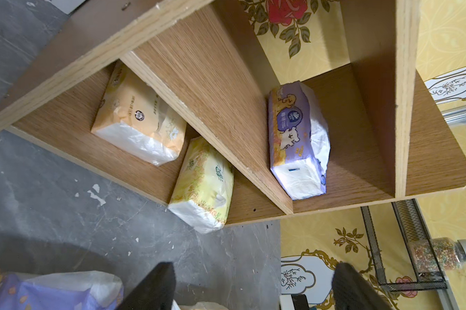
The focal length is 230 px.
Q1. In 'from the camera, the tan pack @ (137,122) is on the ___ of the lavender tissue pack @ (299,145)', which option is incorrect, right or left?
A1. Right.

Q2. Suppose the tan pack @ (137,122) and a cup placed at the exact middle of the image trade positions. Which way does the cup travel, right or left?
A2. Left.

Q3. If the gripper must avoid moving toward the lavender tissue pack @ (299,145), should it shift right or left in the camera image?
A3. Left.

